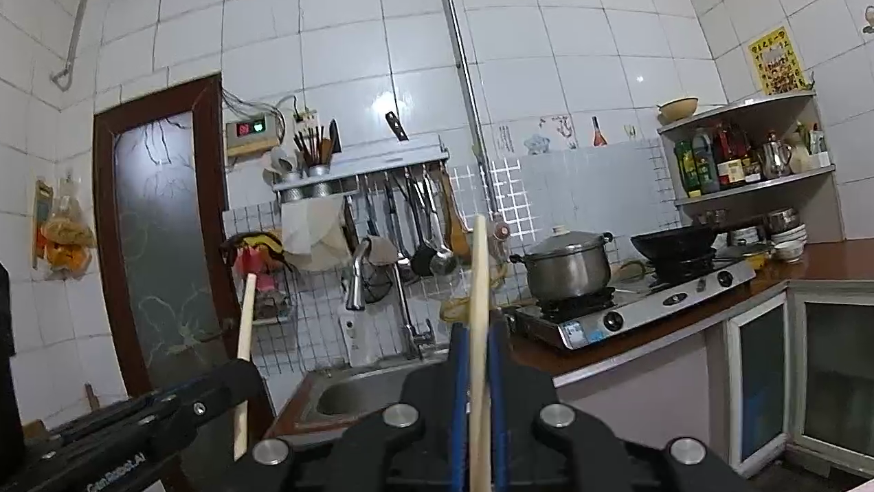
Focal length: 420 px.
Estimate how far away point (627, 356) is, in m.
0.918
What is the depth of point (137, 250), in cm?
121.8
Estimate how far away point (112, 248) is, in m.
1.182
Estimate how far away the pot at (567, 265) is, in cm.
118.2
